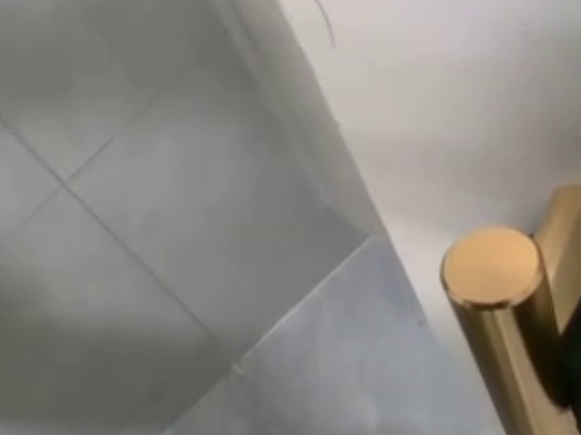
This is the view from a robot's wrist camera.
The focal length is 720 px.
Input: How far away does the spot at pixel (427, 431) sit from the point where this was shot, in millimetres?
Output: It's 777 millimetres away.
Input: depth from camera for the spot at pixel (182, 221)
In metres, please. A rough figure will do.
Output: Depth: 0.71 metres.
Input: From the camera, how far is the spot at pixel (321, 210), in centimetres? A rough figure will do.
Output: That's 79 centimetres.
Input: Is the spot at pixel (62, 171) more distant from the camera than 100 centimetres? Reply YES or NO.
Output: NO.
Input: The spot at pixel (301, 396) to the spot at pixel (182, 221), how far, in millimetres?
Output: approx 283 millimetres
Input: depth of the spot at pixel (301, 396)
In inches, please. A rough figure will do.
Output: Maybe 34 inches.
